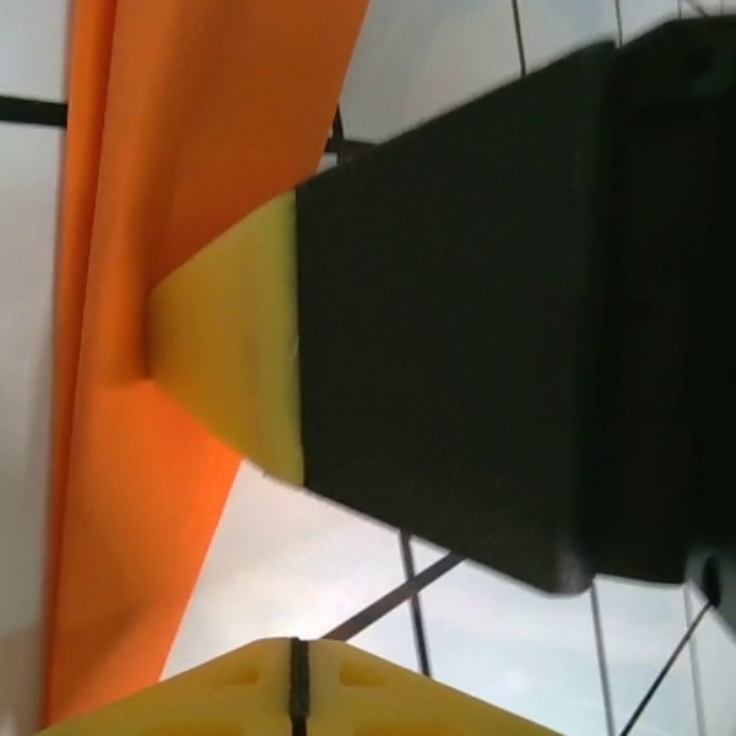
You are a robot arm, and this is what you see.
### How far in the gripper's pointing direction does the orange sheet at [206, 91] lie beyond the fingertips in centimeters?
6.7cm

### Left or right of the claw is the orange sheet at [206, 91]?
left

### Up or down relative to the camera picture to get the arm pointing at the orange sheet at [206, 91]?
up

